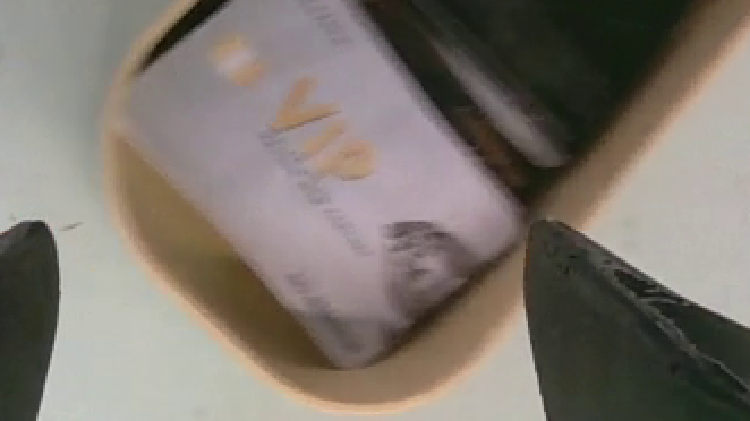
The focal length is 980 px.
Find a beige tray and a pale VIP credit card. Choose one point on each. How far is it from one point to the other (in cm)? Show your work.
Beige tray: pixel (490, 308), depth ≈ 22.2 cm
Pale VIP credit card: pixel (284, 123), depth ≈ 22.2 cm
Gap across the image ≈ 6.3 cm
Depth gap = 22.2 - 22.2 = 0.0 cm
Distance = √(gap across the image² + depth gap²) = √(6.3² + 0.0²) = 6.3 cm
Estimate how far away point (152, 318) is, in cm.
23.9
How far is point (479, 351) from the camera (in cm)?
21.2
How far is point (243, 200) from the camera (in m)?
0.223
